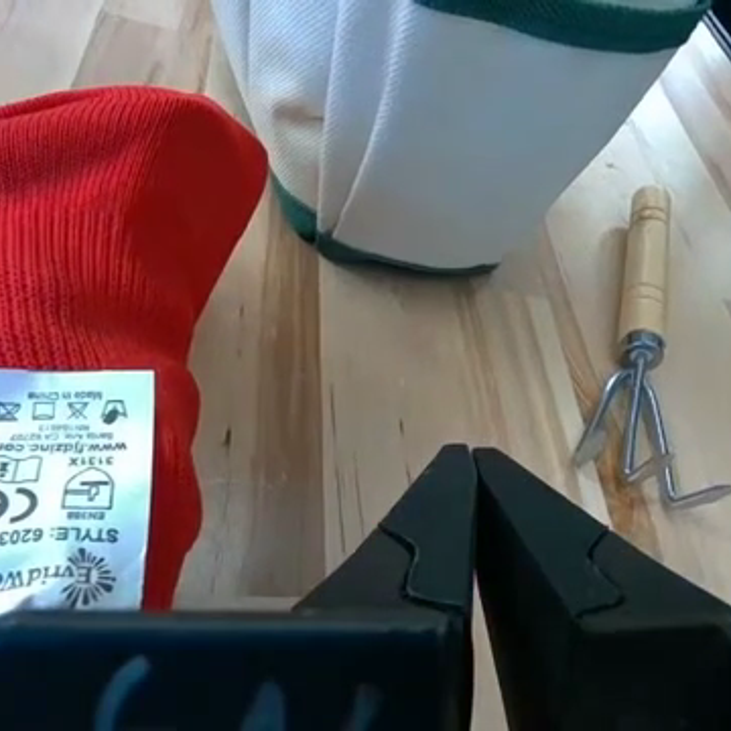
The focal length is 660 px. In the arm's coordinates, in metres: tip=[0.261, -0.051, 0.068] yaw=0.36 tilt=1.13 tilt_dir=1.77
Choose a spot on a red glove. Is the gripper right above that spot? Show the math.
Red glove: at (19, 346)
Spot straight below the gripper: (356, 640)
Gap right in the picture ~ -0.077 m
Gap up in the picture ~ 0.015 m
Picture right, in the arm's axes = (cos(yaw), sin(yaw)) = (cos(0.36), sin(0.36)) = (0.936, 0.352)
Picture up, in the arm's axes = (-sin(yaw), cos(yaw)) = (-0.352, 0.936)
Move = gap right * picture right + gap up * picture up = -0.077 * (0.936, 0.352) + 0.015 * (-0.352, 0.936) = (-0.077, -0.013) m
New position = tip + move = (0.261, -0.051) + (-0.077, -0.013) = (0.184, -0.064) m
Distance to move = sqrt((-0.077)**2 + (-0.013)**2) = 0.078 m
Lined up (within 0.02 m)? 0.078 >= 0.02, so no
